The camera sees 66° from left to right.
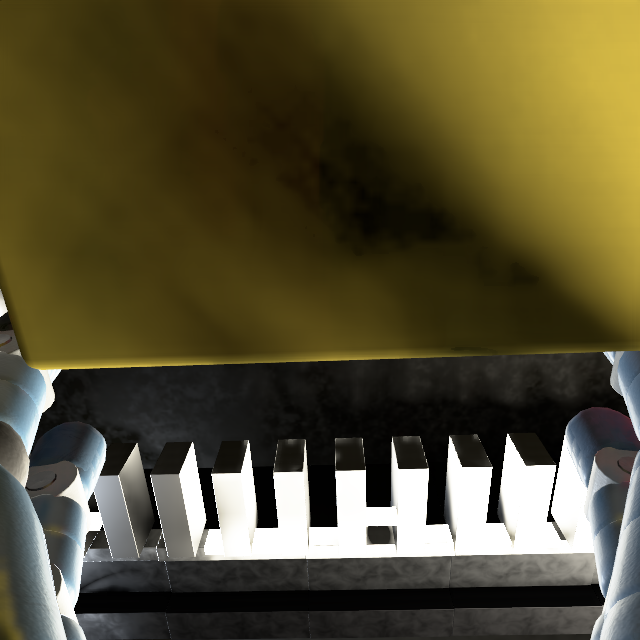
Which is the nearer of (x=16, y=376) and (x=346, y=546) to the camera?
(x=16, y=376)

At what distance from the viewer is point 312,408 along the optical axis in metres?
2.19

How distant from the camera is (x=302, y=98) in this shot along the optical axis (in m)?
0.04

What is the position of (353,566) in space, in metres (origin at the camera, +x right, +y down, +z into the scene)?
(0.117, 0.862, 1.715)

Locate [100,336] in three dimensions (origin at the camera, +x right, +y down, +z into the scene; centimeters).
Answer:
(-2.3, 0.2, 5.1)

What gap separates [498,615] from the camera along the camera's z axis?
66.41 inches

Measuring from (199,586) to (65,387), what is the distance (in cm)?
103.9

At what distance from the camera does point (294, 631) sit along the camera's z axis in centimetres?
173.2

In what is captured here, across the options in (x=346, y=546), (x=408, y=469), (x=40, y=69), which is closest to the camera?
(x=40, y=69)

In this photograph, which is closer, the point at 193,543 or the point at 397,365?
the point at 193,543

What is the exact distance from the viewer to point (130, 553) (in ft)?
5.26

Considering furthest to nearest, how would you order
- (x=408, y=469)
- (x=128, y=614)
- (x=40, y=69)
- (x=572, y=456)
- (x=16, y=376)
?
(x=128, y=614) → (x=408, y=469) → (x=572, y=456) → (x=16, y=376) → (x=40, y=69)

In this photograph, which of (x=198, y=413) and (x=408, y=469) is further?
(x=198, y=413)

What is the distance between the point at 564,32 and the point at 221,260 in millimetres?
35

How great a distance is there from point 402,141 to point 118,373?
228.9cm

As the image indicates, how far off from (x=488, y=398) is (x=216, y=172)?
2.28 metres

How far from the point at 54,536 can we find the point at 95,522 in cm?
170.1

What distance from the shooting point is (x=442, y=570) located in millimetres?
1716

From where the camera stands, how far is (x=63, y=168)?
0.146 ft

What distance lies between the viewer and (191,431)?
88.61 inches

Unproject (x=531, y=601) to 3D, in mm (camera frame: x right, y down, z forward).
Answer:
(729, 970, 1689)

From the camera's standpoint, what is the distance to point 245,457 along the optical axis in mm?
1543

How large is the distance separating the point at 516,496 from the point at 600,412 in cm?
157.9
